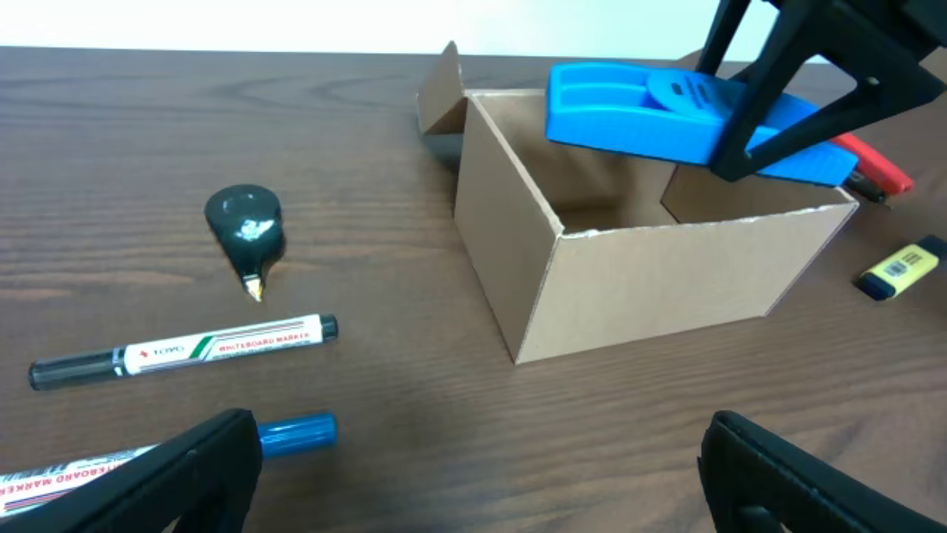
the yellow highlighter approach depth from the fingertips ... 10.5 inches
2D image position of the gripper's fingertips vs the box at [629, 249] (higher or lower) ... lower
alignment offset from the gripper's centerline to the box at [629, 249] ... 2.9 inches right / 0.8 inches down
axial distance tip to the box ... 5.5 inches
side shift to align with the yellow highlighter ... 13.3 inches right
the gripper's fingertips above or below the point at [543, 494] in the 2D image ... above
